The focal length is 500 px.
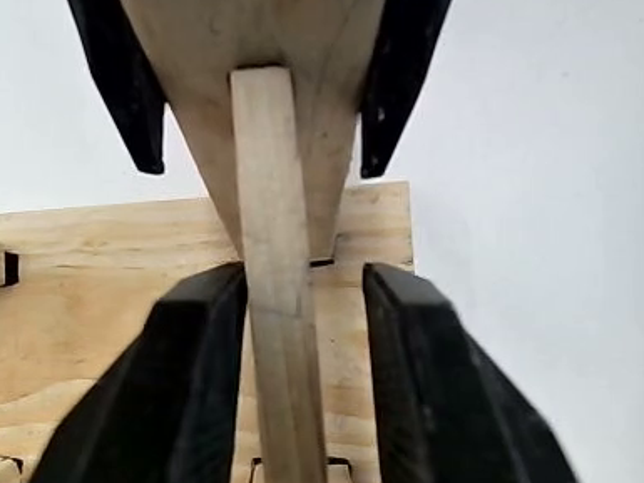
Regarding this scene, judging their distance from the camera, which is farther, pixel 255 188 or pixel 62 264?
pixel 62 264

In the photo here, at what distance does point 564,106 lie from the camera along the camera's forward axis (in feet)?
0.720

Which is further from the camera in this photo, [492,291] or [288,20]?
[492,291]

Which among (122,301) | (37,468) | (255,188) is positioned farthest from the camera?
(122,301)

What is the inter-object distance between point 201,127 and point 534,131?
6.69 inches

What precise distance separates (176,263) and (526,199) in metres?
0.146

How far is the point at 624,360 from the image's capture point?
0.687 ft

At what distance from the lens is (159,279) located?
194 mm

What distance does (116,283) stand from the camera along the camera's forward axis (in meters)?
0.196

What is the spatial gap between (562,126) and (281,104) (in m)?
0.176

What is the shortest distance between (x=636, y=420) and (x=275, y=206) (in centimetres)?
19.5

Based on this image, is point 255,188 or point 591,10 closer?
point 255,188

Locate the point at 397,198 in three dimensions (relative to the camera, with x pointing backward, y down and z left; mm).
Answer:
(-207, -18, -30)

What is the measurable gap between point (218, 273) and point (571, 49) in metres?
0.201

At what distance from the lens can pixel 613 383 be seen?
0.687 feet

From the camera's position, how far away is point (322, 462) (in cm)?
8.3

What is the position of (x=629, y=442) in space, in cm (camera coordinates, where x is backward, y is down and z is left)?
(-20.7, 7.8, -12.0)

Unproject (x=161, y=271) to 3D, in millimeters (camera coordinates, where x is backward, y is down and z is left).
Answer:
(-195, 12, 63)

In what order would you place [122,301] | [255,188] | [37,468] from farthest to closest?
[122,301] > [255,188] > [37,468]

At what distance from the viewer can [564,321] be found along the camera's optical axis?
0.698 ft

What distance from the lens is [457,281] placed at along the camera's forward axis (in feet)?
0.711

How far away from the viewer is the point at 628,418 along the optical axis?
0.208 metres

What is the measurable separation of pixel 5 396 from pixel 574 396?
22.0 cm
